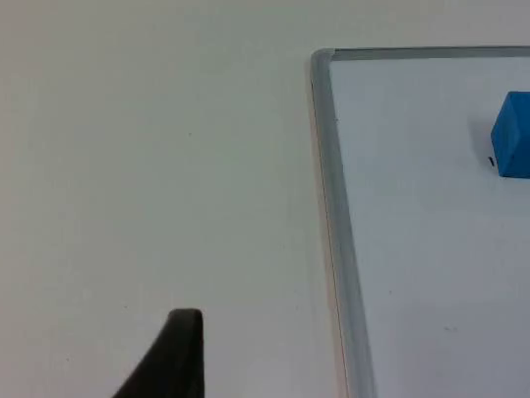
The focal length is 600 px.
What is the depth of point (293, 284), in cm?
42.6
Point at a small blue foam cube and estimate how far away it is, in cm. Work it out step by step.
Pixel: (512, 135)
Opposite edges: (509, 92), (509, 177)
Span in pixels = 177 - 92 = 85 px
Actual span ≈ 6.6 cm
Distance from the camera = focal length × actual span / span in pixels = 600 × 6.6 / 85 = 46.6 cm
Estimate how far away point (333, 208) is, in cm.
46.8
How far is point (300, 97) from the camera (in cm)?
55.5
